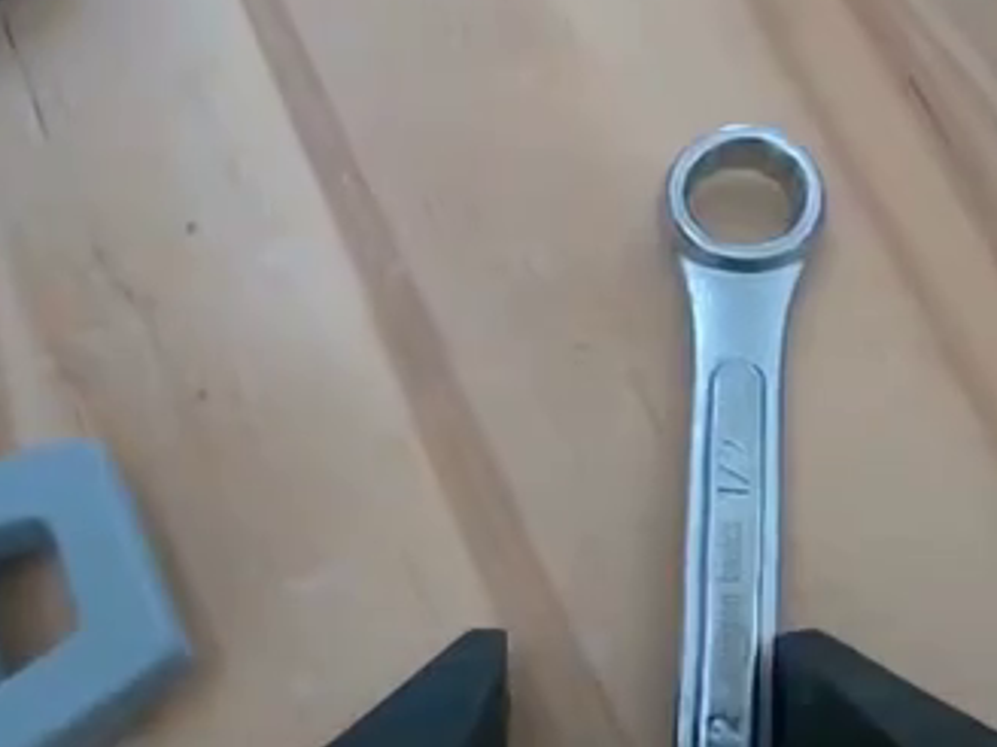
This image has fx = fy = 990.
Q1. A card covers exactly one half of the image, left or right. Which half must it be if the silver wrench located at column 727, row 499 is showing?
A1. left

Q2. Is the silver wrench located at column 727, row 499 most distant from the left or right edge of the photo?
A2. left

